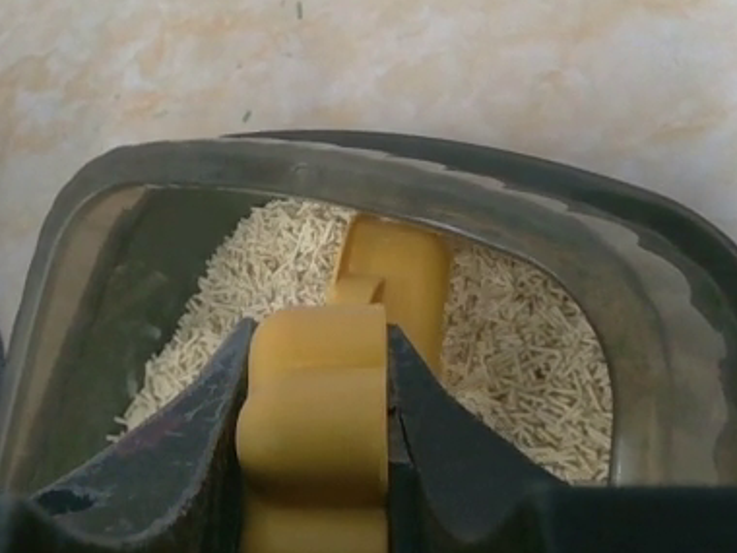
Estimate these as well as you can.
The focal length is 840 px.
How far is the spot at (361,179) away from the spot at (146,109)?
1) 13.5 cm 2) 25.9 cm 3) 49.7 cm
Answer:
2)
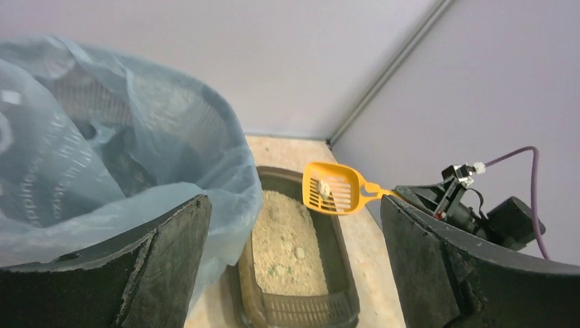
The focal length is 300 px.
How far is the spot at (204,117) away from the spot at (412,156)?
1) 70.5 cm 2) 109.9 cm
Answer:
1)
